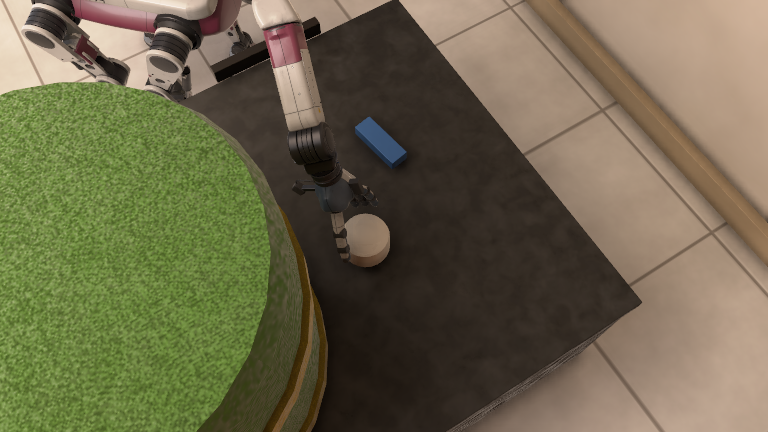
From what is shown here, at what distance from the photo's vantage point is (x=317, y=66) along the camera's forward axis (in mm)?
1644

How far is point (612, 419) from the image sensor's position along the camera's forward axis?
173.7 centimetres

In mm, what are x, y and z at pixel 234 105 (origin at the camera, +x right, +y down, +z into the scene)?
(-359, -265, 1597)

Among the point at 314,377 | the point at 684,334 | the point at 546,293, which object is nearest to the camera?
the point at 314,377

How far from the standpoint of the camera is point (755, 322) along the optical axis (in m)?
1.842

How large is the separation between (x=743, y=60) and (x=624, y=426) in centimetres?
98.1

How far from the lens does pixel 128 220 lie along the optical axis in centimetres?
88.4

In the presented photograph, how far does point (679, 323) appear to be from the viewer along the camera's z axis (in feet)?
6.045

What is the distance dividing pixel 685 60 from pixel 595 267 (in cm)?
79.3

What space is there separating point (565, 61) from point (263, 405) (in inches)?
67.33

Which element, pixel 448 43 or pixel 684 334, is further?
pixel 448 43

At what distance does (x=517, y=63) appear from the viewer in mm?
2215

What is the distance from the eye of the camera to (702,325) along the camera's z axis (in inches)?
72.43

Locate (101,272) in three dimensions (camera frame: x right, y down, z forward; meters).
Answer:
(-0.362, 0.072, 0.853)

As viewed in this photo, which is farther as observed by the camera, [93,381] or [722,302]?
[722,302]

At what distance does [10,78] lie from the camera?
2.202m

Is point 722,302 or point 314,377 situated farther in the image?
point 722,302

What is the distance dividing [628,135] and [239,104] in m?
1.224

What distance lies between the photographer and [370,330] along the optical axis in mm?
1365

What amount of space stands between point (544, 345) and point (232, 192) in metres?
0.756

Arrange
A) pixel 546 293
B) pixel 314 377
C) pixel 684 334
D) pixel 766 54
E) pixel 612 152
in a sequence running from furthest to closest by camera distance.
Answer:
1. pixel 612 152
2. pixel 684 334
3. pixel 766 54
4. pixel 546 293
5. pixel 314 377

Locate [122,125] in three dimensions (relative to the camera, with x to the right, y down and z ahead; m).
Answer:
(-0.372, -0.129, 0.946)

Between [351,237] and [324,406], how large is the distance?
34.1cm
